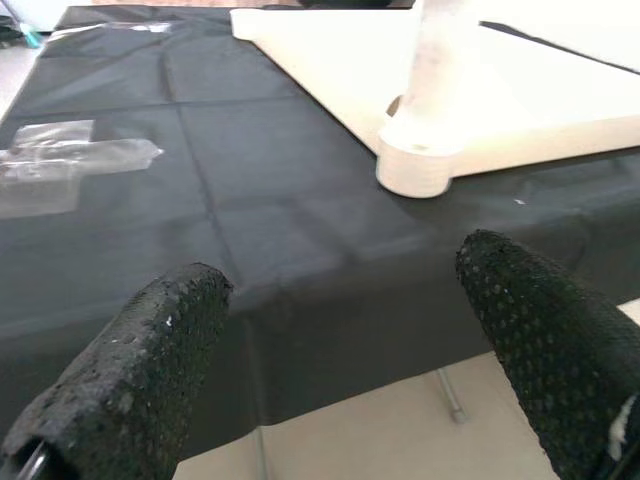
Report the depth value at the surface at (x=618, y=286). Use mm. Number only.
340
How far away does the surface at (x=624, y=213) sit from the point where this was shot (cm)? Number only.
30.0
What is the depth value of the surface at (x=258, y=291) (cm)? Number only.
22.3
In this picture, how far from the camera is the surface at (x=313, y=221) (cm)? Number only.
26.9
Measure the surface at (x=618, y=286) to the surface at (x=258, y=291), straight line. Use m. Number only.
0.306
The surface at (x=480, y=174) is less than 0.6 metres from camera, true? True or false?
true
